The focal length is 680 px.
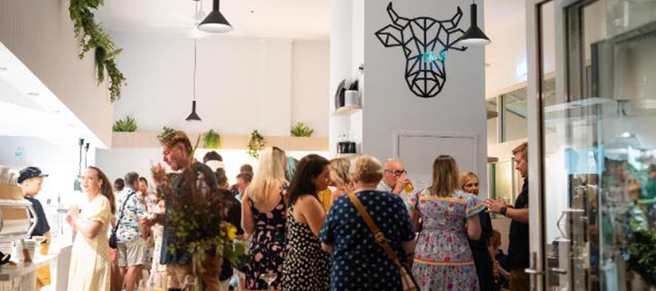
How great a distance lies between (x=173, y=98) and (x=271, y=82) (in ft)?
7.38

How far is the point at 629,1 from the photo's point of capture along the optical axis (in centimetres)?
269

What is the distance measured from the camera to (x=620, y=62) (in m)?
2.73

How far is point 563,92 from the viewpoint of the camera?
2.99m

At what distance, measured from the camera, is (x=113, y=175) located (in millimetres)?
14950

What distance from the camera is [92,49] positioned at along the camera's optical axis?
8.82m

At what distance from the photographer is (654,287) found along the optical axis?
258 centimetres

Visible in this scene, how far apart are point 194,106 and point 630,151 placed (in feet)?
39.0

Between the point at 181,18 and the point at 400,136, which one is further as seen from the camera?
the point at 181,18

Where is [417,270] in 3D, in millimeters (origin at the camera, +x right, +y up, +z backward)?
(617, -864, -4724)

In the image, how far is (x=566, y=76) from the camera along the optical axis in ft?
9.81

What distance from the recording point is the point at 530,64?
315cm

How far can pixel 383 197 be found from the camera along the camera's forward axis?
3546 mm

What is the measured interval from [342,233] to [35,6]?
3.01 meters

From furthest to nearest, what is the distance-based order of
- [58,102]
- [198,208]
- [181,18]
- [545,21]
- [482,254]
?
[181,18]
[58,102]
[482,254]
[545,21]
[198,208]

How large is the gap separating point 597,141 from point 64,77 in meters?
5.39

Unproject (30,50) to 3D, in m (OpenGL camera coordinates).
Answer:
(-2.14, 0.69, -4.91)

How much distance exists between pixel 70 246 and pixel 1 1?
4171mm

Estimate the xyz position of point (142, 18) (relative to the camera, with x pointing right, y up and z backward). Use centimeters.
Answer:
(-377, 259, -1392)

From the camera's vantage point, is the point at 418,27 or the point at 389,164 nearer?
the point at 389,164

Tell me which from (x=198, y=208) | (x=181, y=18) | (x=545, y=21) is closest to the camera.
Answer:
(x=198, y=208)

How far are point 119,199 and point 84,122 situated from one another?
2013 millimetres

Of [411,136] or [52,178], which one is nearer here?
[411,136]
